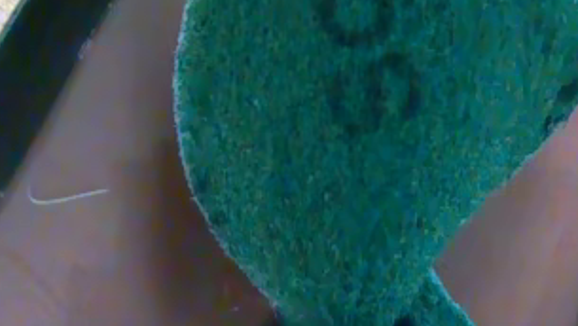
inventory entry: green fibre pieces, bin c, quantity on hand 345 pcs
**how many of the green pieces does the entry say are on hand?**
the entry lists 345 pcs on hand.

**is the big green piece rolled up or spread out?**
spread out

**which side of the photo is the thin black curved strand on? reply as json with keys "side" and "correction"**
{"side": "left", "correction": "the strand is whitish, not black"}

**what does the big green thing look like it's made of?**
felt or a similar fuzzy fibre

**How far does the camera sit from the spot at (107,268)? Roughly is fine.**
7 inches

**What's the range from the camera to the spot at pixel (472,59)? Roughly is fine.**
3 inches

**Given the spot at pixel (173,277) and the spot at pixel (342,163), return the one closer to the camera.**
the spot at pixel (342,163)

